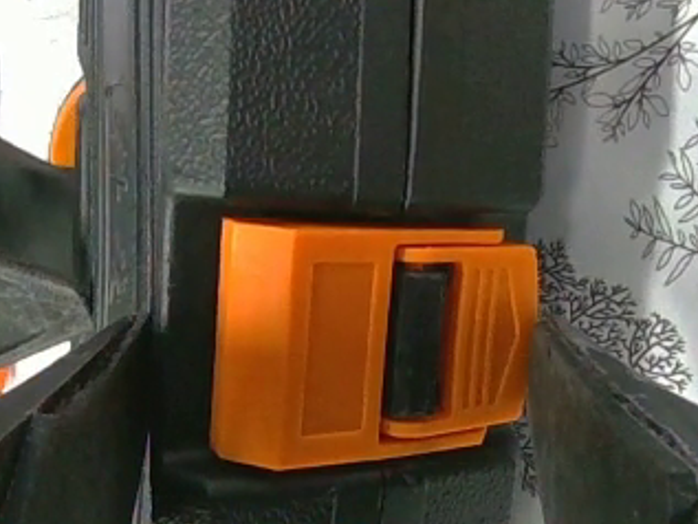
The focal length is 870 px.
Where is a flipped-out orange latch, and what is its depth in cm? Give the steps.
Position in the image: (307, 340)
Opposite edges: (370, 460), (379, 227)
Size in the image = √((379 - 370)² + (460 - 227)²) = 233 px
Actual size ≈ 3.5 cm
Distance from the camera = focal length · actual size / size in the image = 870 · 3.5 / 233 = 13.1 cm
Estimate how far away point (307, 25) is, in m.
0.126
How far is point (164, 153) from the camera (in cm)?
12.8
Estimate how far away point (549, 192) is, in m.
0.197
